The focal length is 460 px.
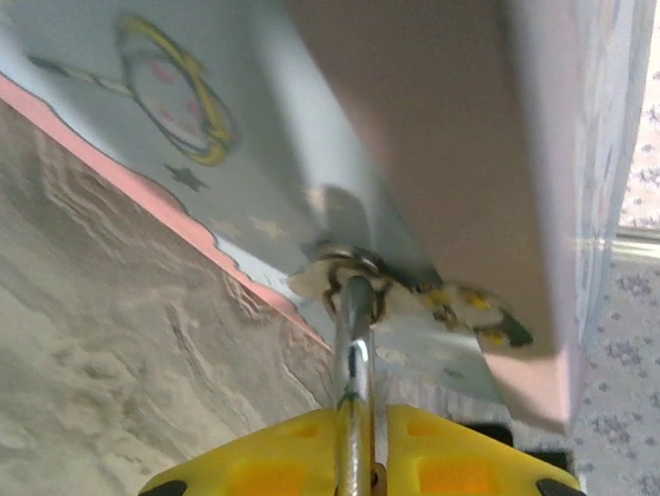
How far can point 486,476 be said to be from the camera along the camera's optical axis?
0.218 ft

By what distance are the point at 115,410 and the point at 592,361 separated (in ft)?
2.445

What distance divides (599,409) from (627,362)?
3.33 inches

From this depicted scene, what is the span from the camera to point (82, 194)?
8.1cm

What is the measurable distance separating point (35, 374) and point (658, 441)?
0.747 m

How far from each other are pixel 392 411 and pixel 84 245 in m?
0.062

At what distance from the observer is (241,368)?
120mm

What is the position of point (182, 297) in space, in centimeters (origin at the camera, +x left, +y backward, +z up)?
(3.2, -10.1, -1.1)

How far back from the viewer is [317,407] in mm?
152

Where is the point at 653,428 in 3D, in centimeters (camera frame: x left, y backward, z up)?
(-44.1, -59.8, -24.6)

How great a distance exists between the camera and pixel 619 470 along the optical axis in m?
0.588

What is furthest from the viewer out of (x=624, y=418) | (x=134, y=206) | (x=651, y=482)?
(x=624, y=418)

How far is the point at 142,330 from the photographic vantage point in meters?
0.094

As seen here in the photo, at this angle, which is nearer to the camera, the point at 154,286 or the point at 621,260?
the point at 154,286

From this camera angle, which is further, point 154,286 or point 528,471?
point 154,286

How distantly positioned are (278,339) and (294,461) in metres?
0.064

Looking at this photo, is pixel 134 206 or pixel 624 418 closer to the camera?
pixel 134 206

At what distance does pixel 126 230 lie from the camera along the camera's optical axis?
0.088 m

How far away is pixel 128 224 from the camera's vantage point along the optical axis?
89mm

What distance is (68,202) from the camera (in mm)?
79

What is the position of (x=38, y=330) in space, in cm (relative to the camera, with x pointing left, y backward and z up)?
(4.8, -7.8, -1.4)

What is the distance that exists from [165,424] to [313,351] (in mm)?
55

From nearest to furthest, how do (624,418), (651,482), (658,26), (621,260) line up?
1. (658,26)
2. (651,482)
3. (624,418)
4. (621,260)
